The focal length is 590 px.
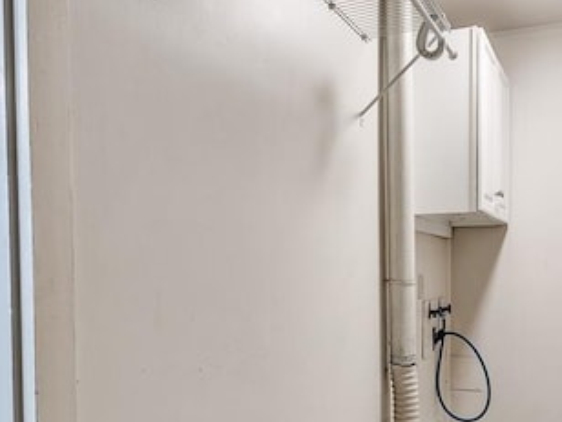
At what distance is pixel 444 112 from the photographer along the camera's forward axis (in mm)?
2465

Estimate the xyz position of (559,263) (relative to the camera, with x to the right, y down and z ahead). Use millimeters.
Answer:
(1410, 262, 2801)

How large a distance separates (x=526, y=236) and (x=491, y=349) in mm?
622

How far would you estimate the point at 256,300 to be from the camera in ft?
4.80

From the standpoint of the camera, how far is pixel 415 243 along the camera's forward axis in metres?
2.40

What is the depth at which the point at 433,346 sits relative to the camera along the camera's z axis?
2.78m

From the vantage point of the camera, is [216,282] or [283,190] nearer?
[216,282]

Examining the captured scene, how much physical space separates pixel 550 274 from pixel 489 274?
0.31 meters

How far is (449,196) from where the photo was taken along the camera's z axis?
2.39 meters

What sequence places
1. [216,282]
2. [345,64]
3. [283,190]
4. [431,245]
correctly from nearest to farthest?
1. [216,282]
2. [283,190]
3. [345,64]
4. [431,245]

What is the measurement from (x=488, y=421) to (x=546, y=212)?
114cm

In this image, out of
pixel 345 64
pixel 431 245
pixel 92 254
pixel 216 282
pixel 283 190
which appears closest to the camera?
pixel 92 254

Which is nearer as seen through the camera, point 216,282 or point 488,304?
point 216,282

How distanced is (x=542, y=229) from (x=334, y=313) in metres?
1.55

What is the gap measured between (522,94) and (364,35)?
126cm

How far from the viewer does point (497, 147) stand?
2671 mm

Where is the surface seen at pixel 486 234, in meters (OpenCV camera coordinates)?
(1.09, 0.12, 2.99)

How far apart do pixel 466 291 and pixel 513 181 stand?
24.7 inches

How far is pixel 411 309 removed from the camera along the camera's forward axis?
85.3 inches

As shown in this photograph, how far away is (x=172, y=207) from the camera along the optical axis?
48.2 inches

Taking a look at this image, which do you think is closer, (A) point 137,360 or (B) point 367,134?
(A) point 137,360

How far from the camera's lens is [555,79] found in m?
2.88

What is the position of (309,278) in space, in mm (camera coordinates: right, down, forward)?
(87, 199, 1714)
